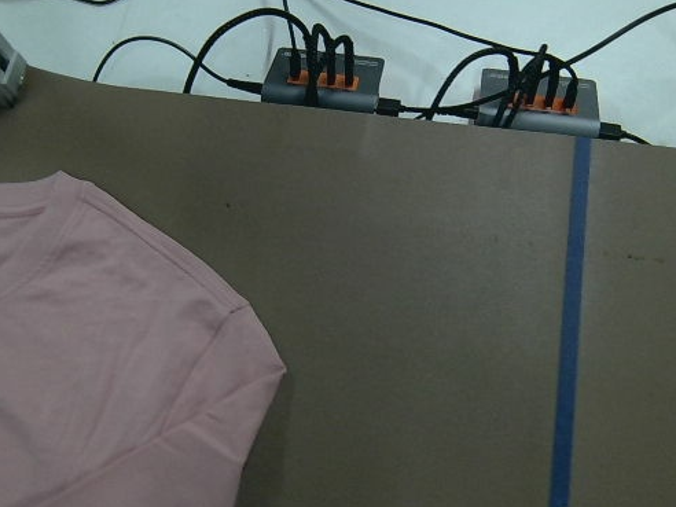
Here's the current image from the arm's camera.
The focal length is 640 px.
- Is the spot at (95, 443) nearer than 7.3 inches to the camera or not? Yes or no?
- no
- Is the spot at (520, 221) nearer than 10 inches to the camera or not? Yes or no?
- no
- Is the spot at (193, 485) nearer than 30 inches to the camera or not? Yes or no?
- yes
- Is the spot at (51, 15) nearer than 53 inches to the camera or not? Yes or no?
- yes
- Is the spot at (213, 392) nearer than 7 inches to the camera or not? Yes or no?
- no
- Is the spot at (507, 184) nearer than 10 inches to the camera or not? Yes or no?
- no
